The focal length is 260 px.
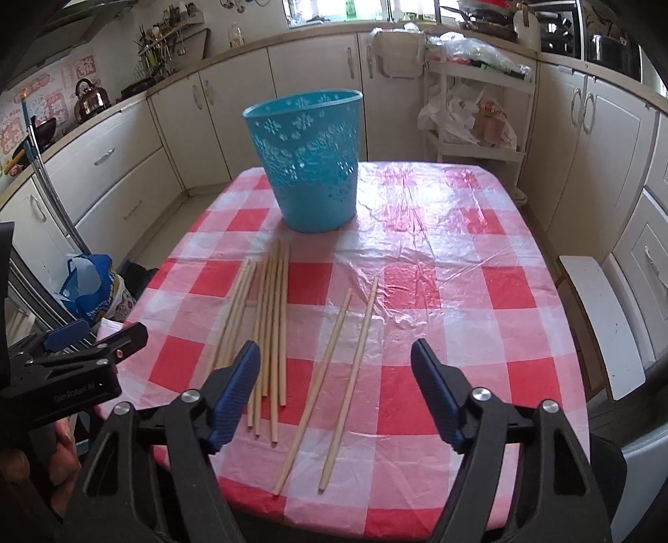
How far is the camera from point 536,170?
0.742 metres

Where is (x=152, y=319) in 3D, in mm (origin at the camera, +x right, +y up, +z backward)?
(-215, -47, -243)

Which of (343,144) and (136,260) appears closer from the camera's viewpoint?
(343,144)

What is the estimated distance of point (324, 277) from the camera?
0.266 metres

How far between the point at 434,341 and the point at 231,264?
0.240 meters

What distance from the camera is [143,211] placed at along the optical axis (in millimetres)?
1044

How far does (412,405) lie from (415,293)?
11.0cm

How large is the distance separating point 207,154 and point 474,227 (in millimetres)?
1352

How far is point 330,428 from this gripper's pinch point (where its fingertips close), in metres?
0.080

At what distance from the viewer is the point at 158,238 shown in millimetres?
1141

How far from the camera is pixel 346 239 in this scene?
30.4 cm

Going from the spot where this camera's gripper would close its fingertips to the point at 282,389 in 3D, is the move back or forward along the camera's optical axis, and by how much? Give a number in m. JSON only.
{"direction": "forward", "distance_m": 0.058}

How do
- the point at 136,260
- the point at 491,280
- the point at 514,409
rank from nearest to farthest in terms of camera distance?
the point at 514,409 < the point at 491,280 < the point at 136,260

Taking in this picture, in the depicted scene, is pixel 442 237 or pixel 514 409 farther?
pixel 442 237

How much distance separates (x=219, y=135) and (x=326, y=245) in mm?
1163

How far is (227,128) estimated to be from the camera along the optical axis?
1.012 meters

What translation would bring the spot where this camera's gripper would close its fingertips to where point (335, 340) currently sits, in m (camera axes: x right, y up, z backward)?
(-0.002, -0.016, -0.087)

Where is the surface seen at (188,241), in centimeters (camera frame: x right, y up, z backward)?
(-22.1, 5.8, -33.7)

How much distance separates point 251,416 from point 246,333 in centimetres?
8.1

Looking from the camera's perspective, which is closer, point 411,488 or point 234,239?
point 411,488

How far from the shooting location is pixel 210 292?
26.8 centimetres

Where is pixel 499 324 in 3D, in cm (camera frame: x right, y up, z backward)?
(15.1, -4.1, -20.1)

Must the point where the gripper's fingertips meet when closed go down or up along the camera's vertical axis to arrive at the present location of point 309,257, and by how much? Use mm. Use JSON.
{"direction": "up", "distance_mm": 62}

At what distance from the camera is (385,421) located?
0.164 meters

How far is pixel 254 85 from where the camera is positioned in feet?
2.752

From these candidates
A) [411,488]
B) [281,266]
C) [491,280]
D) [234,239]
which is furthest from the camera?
[234,239]

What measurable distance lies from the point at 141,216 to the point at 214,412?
4.685ft
